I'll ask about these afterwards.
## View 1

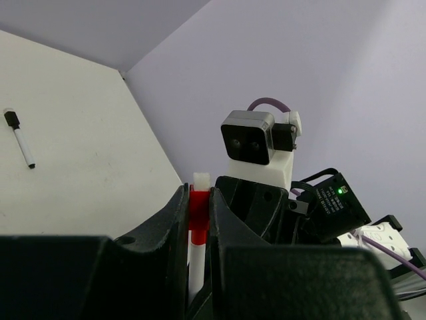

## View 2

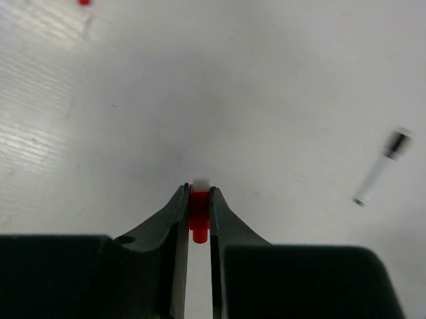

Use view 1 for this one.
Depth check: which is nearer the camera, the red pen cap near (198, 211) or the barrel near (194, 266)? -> red pen cap
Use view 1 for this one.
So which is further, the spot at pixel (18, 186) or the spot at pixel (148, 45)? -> spot at pixel (148, 45)
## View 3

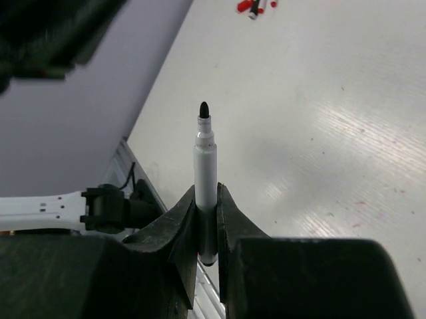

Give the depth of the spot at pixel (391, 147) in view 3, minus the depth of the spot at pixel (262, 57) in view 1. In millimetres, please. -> -490
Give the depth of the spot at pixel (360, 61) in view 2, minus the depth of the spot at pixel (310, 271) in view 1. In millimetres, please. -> 233
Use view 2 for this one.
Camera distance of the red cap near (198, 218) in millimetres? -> 146
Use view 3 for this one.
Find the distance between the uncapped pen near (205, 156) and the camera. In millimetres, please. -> 98
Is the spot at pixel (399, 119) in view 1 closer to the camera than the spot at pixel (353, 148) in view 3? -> No.
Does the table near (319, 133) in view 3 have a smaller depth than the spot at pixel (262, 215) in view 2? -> No.
